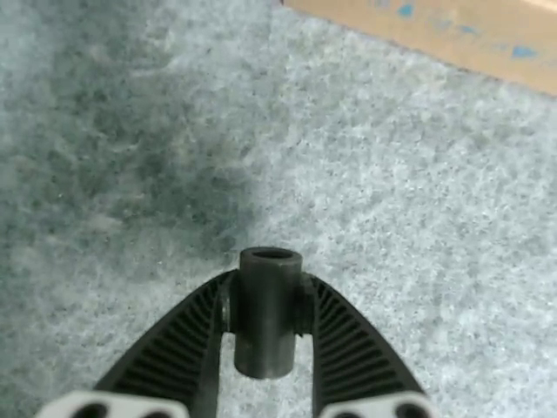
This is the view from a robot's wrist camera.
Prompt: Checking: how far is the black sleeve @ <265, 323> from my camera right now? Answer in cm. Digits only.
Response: 11

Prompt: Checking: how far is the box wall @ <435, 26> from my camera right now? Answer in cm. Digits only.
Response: 15

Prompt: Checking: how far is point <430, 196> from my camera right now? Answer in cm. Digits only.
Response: 17

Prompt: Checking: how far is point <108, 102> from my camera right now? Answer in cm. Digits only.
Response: 16

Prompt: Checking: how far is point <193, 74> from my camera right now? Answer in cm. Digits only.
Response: 16

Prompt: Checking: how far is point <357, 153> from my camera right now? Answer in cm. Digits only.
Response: 17

